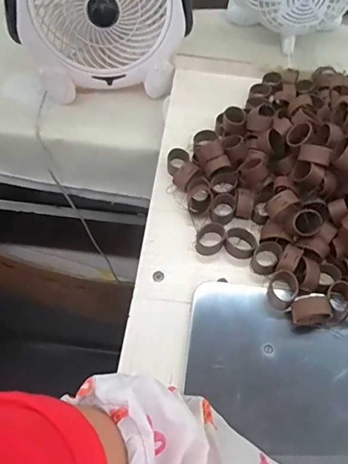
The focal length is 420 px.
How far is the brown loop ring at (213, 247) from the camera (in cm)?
47.0
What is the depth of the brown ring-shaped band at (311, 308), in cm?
41.4
